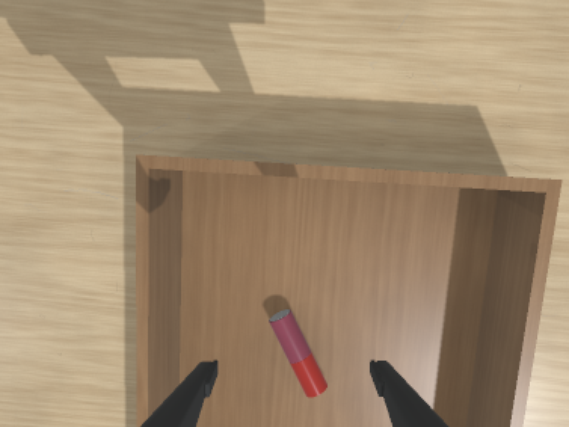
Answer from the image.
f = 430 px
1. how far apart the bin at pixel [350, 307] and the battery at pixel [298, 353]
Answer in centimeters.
4.0
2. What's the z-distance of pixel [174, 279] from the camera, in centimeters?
23.7
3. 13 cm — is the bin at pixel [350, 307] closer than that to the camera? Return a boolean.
false
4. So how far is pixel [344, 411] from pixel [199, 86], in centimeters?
20.6
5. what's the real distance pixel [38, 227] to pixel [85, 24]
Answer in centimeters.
11.8
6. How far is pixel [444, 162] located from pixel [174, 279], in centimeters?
16.2
